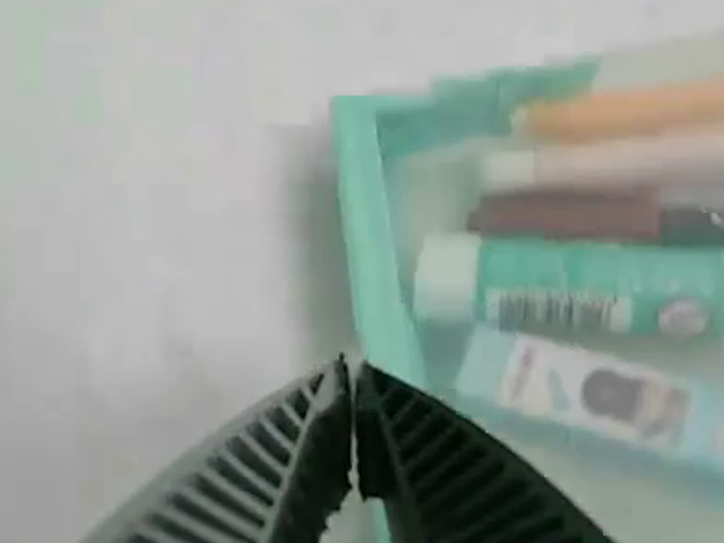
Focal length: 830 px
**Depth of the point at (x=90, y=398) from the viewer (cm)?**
20.9cm

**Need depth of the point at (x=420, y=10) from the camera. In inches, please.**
9.5in

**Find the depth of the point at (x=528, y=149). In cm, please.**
21.6cm

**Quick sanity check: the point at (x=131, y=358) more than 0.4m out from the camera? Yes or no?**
No

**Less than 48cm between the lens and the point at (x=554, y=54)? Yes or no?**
Yes

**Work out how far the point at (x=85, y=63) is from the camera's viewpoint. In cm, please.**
25.8cm

